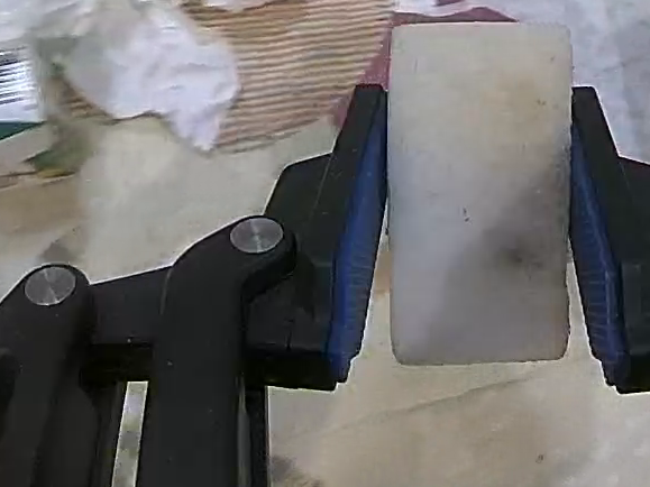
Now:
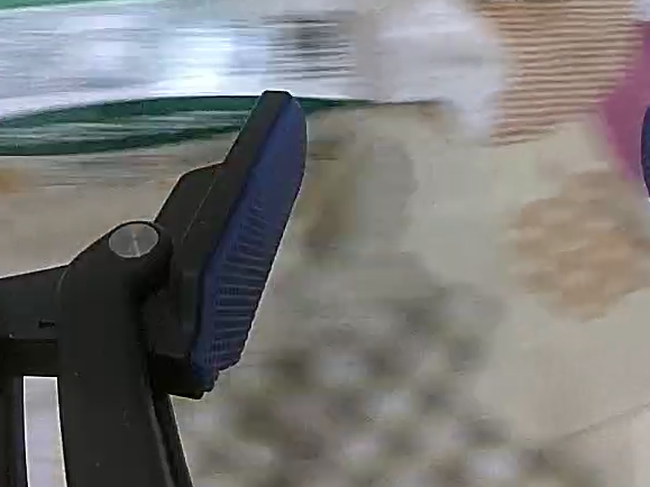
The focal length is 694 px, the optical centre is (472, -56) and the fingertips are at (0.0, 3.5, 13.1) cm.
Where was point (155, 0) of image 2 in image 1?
out of view
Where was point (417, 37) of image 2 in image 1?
[140, 52]
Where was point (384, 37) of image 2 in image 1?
[111, 54]
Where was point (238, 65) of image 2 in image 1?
out of view
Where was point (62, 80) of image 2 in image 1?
out of view
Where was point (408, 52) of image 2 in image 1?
[132, 67]
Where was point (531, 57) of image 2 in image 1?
[266, 62]
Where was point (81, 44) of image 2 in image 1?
out of view
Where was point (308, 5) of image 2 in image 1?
[2, 35]
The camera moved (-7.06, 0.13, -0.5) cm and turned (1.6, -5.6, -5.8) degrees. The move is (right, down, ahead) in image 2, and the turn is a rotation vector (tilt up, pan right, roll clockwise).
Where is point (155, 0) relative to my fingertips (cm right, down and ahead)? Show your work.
Same point in image 1: out of view, so can't triangulate
Depth ~ 15.8 cm
Right of the camera ~ -7.8 cm
Down from the camera ~ 1.4 cm
Offset = (right, down, depth) - fingertips = (-7.8, 1.4, 15.8) - (0.0, 3.5, 13.1) = (-7.8, -2.1, 2.7) cm
Between the fingers? no
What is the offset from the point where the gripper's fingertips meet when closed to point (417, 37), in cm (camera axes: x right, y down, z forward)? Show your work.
Same point in image 1: (140, 52)
Lens distortion: too large to triangulate
Depth ~ 22.0 cm
Right of the camera = (x - centre x) * depth / focal length = (417 - 472) * 22.0 / 694 = -1.7 cm
Down from the camera = (y - centre y) * depth / focal length = (37 - (-56)) * 22.0 / 694 = 2.9 cm
Offset = (right, down, depth) - fingertips = (-1.7, 2.9, 22.0) - (0.0, 3.5, 13.1) = (-1.7, -0.6, 8.9) cm
Between the fingers? no
